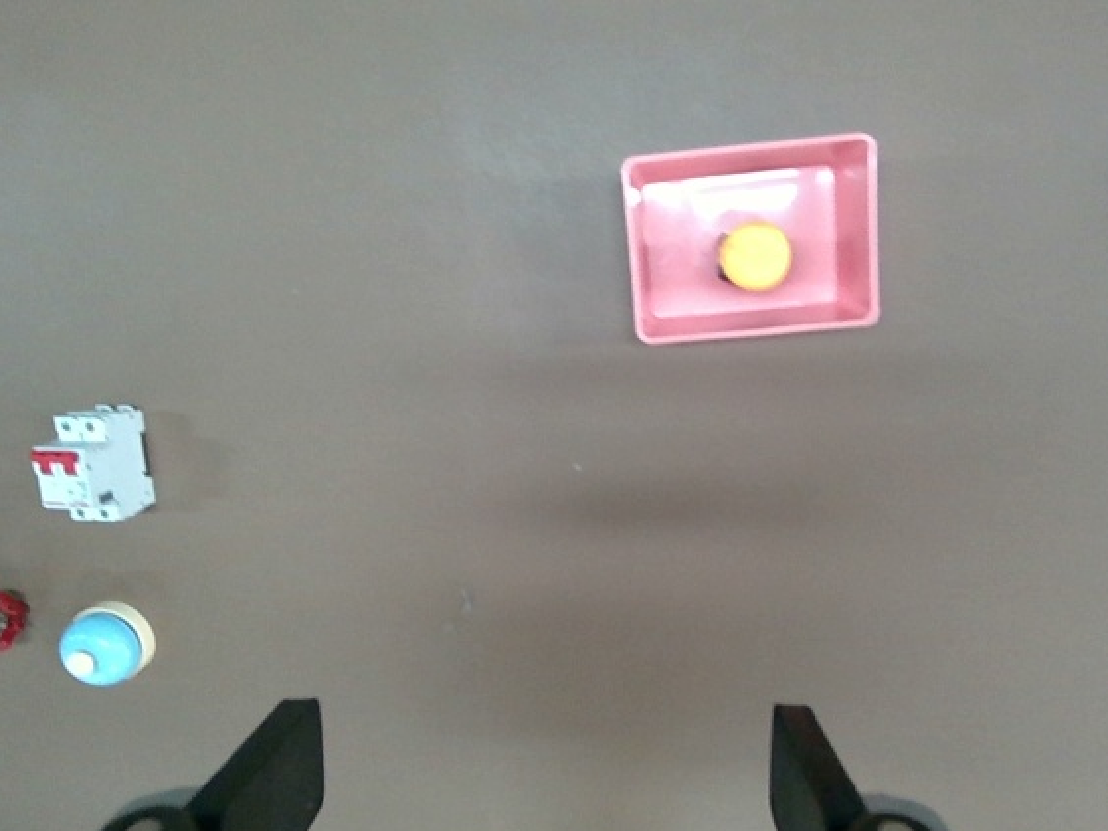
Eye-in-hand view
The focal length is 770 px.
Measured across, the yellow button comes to 4.1 centimeters.
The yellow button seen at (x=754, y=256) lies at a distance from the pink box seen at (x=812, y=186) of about 10.4 centimeters.
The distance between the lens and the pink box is 50.5 centimeters.
